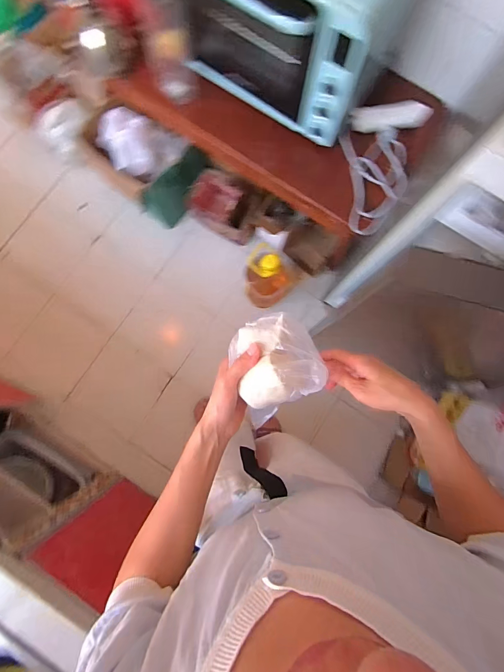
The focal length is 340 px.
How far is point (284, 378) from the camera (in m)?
0.356
